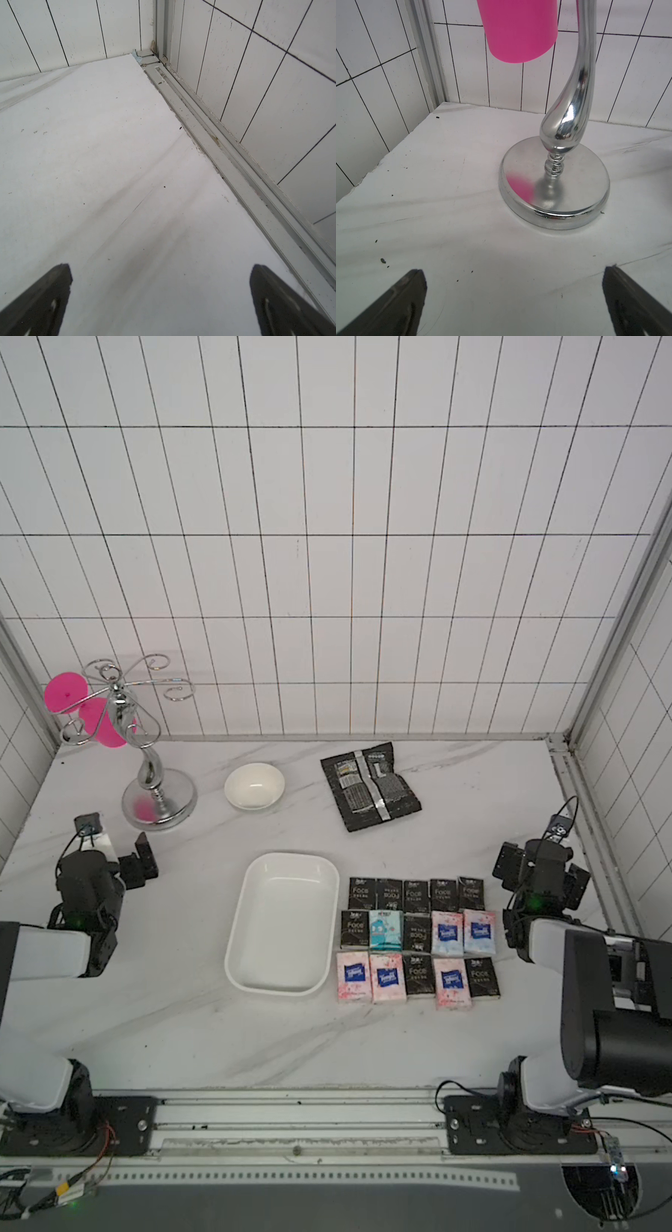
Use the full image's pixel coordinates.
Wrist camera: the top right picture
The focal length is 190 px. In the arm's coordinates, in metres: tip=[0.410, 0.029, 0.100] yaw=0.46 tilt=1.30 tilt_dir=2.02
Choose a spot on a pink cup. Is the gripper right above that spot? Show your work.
Pink cup: at (518, 29)
Going straight down, the gripper lands at: (506, 321)
Gap right in the image ≈ 0.009 m
Gap up in the image ≈ 0.178 m
Image right, in the arm's axes = (cos(yaw), sin(yaw)) = (cos(0.46), sin(0.46)) = (0.896, 0.444)
Image up, in the arm's axes = (-sin(yaw), cos(yaw)) = (-0.444, 0.896)
Move = gap right * image right + gap up * image up = 0.009 * (0.896, 0.444) + 0.178 * (-0.444, 0.896) = (-0.071, 0.163) m
New position = tip + move = (0.410, 0.029) + (-0.071, 0.163) = (0.339, 0.192) m
Distance to move = sqrt((-0.071)^2 + 0.163^2) = 0.178 m
Lined up (within 0.02 m)? 0.178 >= 0.02, so no
